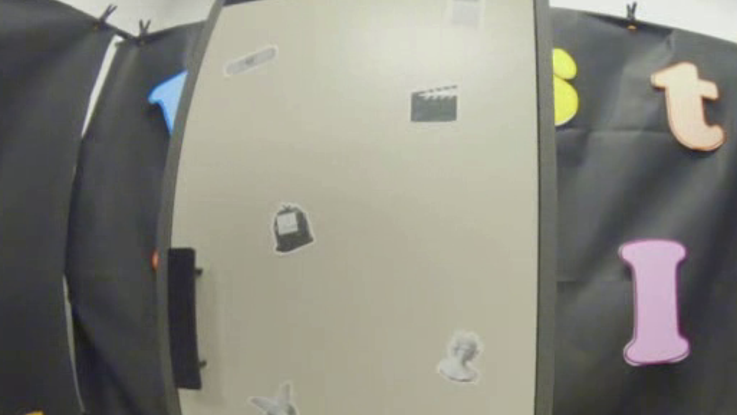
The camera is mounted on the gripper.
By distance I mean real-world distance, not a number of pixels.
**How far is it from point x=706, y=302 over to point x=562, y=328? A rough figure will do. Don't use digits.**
Thirty-five centimetres

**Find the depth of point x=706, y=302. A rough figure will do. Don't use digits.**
Seventy-nine centimetres

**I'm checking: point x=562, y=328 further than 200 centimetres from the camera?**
No

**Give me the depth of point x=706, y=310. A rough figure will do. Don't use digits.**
Seventy-nine centimetres

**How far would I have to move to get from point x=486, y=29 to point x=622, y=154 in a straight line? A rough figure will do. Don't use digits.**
Sixty-nine centimetres

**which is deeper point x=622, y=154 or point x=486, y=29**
Point x=622, y=154

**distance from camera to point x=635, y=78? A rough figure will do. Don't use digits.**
Ninety-eight centimetres

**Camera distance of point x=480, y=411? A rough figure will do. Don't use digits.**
Thirty-four centimetres

